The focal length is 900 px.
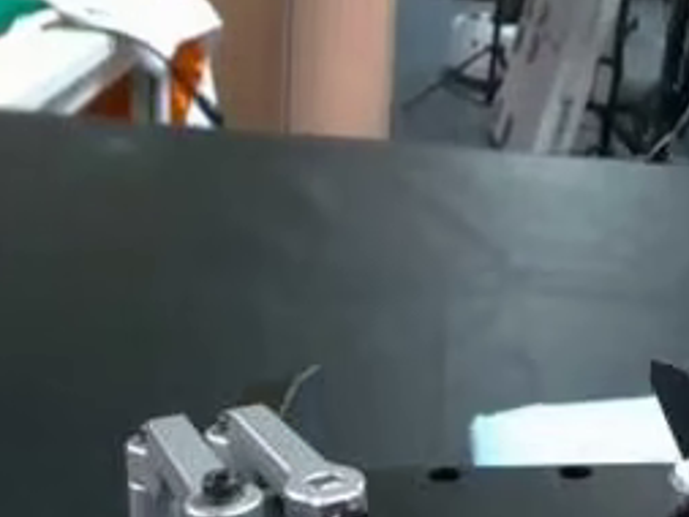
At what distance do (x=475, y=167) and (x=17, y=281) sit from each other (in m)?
0.289

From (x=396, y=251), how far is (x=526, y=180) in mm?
142

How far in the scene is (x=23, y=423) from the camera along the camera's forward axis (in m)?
0.317

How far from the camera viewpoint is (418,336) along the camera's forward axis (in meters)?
0.376

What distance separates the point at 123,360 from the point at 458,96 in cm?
342.6

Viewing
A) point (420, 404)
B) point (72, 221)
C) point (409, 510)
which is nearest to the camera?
point (409, 510)

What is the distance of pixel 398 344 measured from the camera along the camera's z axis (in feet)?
1.219

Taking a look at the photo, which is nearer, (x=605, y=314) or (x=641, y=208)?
(x=605, y=314)

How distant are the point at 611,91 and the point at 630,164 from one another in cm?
183.5

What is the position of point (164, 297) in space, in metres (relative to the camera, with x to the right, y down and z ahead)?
(-0.075, 0.016, 0.399)

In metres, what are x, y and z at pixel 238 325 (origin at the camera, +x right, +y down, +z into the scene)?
(-0.042, 0.027, 0.382)

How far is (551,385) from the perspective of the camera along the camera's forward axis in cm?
34.6

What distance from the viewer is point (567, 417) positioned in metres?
0.313

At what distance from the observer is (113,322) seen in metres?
0.378

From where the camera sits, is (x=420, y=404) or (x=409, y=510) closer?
(x=409, y=510)

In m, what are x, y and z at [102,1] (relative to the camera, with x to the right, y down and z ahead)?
(-0.249, -0.269, 0.951)

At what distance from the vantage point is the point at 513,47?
3138 millimetres

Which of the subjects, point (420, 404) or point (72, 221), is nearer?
point (420, 404)

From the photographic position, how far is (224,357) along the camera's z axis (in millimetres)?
357

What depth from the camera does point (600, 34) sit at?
93.45 inches

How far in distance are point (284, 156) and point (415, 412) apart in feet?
0.930

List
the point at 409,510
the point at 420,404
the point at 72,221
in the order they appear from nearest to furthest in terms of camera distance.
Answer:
the point at 409,510, the point at 420,404, the point at 72,221

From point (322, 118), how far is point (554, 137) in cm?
104.8
